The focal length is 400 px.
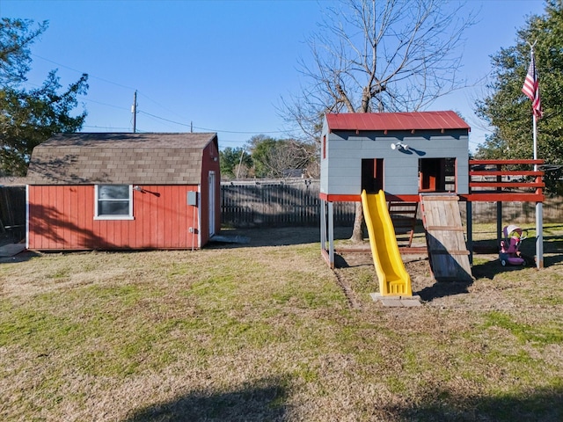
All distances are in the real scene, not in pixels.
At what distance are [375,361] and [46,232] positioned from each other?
32.7 ft

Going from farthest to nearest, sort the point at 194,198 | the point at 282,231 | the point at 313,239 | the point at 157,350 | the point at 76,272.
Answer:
the point at 282,231, the point at 313,239, the point at 194,198, the point at 76,272, the point at 157,350

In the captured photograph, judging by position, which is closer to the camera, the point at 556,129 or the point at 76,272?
the point at 76,272

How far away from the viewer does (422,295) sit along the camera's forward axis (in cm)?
629

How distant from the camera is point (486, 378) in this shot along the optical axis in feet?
11.3

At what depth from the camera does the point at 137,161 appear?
11023mm

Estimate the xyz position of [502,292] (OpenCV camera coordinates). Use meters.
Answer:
(3.48, 1.28, 6.37)

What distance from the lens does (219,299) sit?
6023mm

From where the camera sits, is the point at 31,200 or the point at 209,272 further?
the point at 31,200

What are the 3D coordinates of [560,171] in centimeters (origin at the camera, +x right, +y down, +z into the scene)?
(814, -114, 1180)

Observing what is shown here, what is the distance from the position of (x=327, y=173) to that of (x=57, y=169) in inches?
292

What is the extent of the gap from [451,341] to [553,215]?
14762mm

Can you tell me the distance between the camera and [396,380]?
346 centimetres

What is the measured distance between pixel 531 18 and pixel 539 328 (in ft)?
48.1

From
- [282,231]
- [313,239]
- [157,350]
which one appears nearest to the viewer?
[157,350]

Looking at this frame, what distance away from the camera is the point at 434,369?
3.63 m

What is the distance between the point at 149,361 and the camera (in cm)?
388

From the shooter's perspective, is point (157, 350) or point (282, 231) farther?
point (282, 231)

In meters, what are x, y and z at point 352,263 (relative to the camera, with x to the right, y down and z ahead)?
(1.49, 1.10, 8.53)

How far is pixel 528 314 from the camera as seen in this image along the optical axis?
17.1ft

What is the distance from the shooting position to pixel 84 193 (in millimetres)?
10758

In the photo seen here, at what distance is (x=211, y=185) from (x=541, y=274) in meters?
9.15

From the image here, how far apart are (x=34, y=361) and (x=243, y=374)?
2.06m
